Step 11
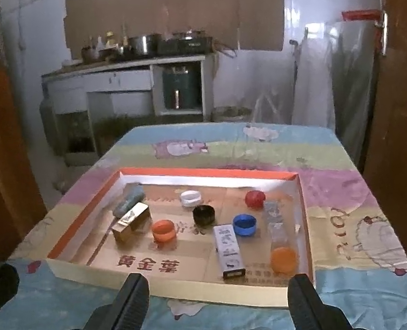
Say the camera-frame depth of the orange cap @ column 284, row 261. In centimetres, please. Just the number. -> 30.1
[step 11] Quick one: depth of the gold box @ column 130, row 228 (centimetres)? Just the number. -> 37.0
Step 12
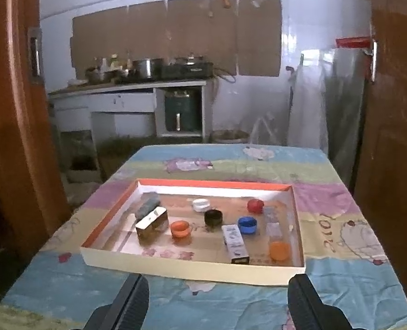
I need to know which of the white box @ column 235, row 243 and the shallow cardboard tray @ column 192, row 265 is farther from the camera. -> white box
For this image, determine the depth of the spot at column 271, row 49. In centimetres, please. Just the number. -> 214.4
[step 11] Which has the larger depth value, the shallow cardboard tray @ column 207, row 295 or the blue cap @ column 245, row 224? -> blue cap
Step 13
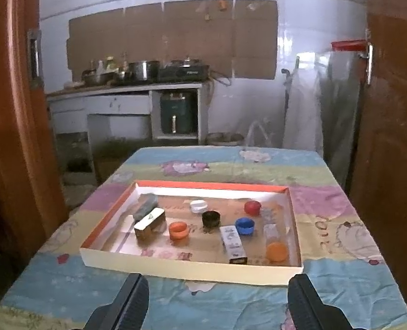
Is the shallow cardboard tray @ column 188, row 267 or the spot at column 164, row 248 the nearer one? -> shallow cardboard tray @ column 188, row 267
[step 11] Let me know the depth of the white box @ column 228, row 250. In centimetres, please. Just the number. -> 31.9
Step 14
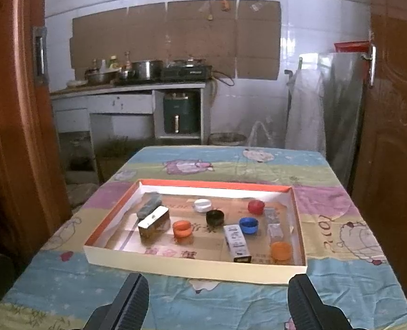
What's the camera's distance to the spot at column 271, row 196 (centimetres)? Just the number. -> 53.3
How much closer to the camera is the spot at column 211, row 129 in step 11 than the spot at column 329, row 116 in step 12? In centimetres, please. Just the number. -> 101.5
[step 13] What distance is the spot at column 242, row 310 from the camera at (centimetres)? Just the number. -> 30.1
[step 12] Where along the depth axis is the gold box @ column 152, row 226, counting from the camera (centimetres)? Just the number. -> 44.7
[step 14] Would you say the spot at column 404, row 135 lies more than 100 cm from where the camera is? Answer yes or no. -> no
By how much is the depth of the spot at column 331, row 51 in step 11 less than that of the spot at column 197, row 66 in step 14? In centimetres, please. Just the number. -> 44.6
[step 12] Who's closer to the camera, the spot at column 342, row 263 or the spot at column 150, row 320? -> spot at column 150, row 320
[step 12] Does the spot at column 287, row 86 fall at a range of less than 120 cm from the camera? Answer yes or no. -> no
